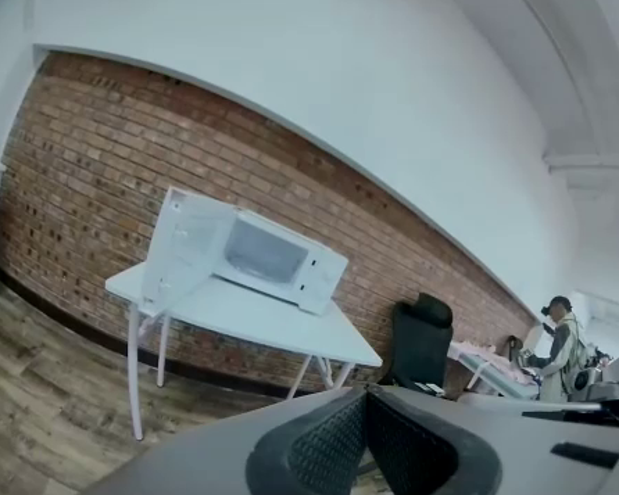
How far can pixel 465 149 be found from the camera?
1069mm

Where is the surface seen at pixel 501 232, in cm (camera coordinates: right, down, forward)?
(146.7, -17.8, 122.1)

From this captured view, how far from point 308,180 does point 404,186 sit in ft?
1.666

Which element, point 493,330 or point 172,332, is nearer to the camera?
point 172,332

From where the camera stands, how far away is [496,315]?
1.558 metres

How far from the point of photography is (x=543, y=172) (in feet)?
4.036

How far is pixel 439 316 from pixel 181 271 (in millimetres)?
1425

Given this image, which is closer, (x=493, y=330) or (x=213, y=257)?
(x=213, y=257)

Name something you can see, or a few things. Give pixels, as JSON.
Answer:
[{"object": "person", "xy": [557, 344]}, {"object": "microwave", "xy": [256, 257]}]

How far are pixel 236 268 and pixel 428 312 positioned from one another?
1170 mm

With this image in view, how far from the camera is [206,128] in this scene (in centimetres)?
99.1

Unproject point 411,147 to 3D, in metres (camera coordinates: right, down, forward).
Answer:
(0.522, -0.563, 1.017)

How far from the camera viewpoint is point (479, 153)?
42.82 inches

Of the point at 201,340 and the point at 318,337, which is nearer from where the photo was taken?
the point at 318,337

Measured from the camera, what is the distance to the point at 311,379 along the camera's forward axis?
126.1 centimetres

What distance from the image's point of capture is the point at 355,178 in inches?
44.78

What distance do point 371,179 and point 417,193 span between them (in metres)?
0.269

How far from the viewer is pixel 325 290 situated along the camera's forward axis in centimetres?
80.4
